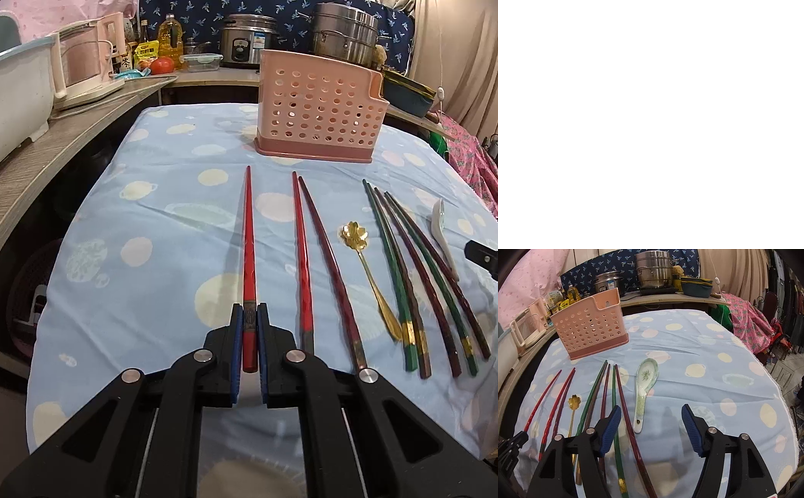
the ceramic spoon seen at column 644, row 389 depth value (centimetres): 19
the surface at column 653, row 428 depth value (centimetres): 15
the surface at column 610, row 461 depth value (centimetres): 12
the surface at column 745, row 424 depth value (centimetres): 12
